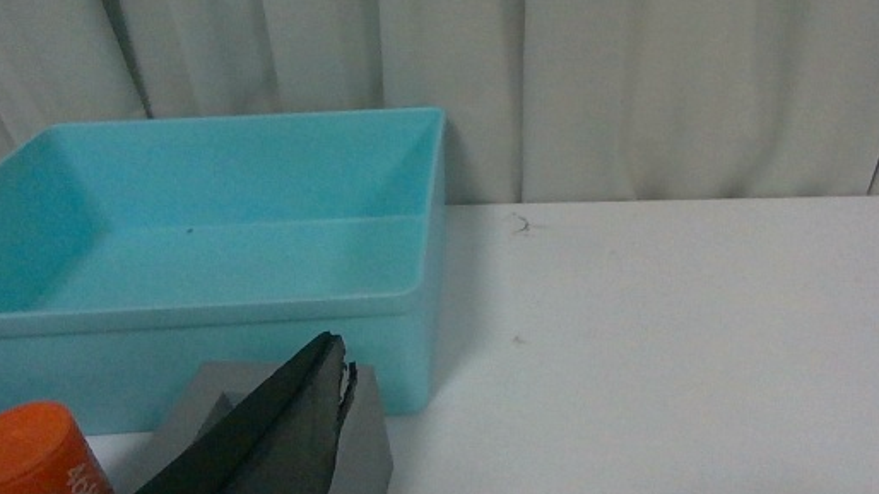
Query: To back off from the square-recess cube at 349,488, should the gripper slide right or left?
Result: right
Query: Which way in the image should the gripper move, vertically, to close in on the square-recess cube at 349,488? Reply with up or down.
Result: down
